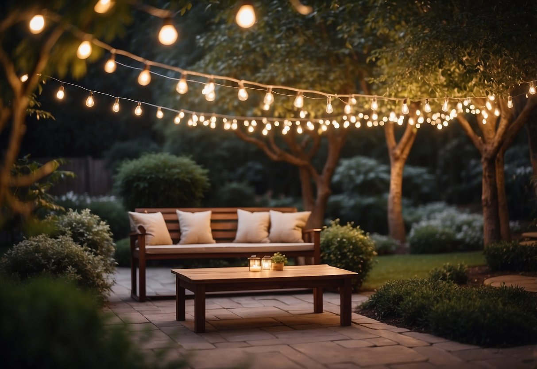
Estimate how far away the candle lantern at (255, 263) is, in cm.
550.4
